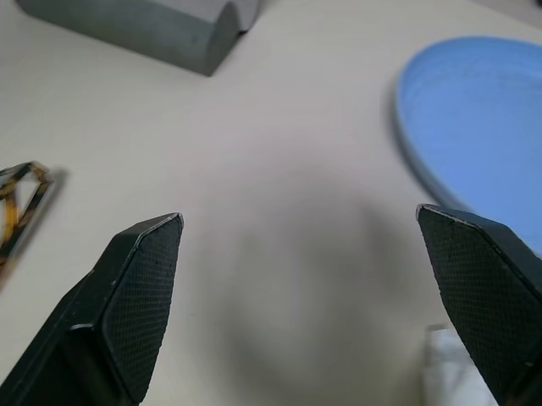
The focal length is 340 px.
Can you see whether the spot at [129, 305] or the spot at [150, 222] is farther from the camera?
The spot at [150, 222]

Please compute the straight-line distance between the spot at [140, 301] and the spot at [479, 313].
Roughly 73 millimeters

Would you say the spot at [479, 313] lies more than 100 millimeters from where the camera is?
Nope

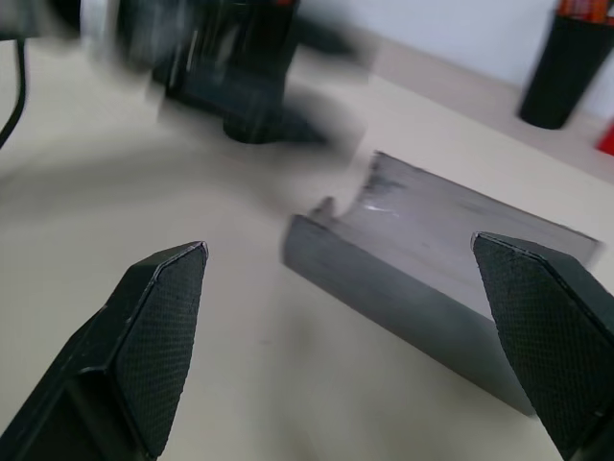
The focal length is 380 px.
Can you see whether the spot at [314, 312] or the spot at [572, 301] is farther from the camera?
The spot at [314, 312]

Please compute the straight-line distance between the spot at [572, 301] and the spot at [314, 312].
Roughly 149 millimeters

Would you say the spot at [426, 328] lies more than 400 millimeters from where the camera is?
Nope

